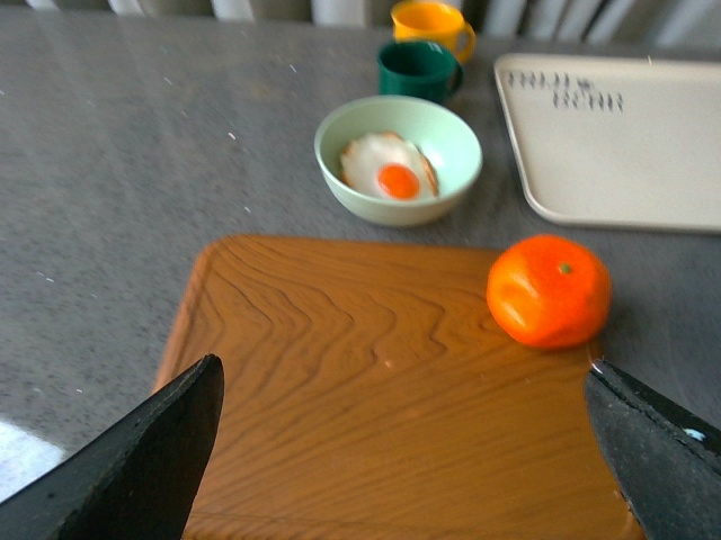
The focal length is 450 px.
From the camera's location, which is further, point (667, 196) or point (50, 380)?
point (667, 196)

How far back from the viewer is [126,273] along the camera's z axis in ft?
1.115

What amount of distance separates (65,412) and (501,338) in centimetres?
28.4

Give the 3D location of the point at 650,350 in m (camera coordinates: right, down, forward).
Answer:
(0.208, 0.053, 0.319)

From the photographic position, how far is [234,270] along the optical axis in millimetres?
329

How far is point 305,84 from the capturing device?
1.654 ft

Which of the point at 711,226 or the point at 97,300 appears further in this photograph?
the point at 711,226

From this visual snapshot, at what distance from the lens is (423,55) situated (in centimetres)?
44.4

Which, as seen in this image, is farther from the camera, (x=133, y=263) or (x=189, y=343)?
(x=133, y=263)

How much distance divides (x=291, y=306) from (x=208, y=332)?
0.057 m

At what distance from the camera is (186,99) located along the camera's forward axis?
48.1 cm

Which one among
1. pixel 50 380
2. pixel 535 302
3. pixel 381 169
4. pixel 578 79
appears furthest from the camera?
pixel 578 79

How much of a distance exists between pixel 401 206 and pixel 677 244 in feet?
0.820

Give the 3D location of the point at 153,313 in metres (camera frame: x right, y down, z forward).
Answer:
(-0.147, 0.026, 0.320)

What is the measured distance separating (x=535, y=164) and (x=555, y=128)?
68 millimetres

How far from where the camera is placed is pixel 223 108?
0.472 m

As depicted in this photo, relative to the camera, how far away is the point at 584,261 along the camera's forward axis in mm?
276

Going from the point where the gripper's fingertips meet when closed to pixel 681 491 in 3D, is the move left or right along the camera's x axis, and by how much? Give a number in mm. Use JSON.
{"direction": "right", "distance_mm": 44}

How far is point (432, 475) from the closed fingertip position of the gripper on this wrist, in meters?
0.181

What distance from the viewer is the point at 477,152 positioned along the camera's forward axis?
354mm

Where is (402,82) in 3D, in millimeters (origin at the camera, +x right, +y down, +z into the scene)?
(39, -176, 407)

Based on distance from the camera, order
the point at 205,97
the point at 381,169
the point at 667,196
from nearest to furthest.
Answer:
the point at 381,169 < the point at 667,196 < the point at 205,97

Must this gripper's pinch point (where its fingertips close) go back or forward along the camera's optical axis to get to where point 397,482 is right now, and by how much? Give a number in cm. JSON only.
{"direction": "forward", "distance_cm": 14.9}

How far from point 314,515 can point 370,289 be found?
0.149 meters

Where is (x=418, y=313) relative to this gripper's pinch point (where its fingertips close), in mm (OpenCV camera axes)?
(32, 4, 213)

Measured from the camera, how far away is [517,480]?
254 mm

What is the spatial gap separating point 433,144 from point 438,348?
0.648 ft
